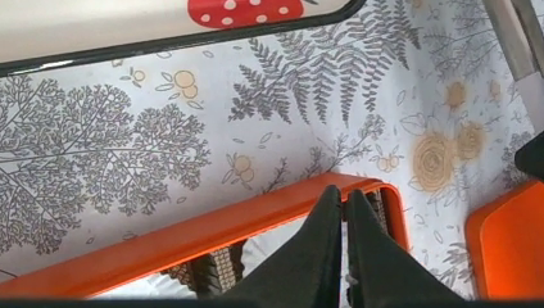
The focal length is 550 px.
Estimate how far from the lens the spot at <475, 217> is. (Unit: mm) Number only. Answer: 419
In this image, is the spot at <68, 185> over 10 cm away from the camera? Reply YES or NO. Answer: YES.
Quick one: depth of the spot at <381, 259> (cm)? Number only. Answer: 9.3
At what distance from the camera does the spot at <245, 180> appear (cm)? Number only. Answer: 33.7
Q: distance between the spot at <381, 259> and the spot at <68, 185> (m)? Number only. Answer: 0.235
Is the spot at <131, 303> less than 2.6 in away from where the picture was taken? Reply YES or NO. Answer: YES.
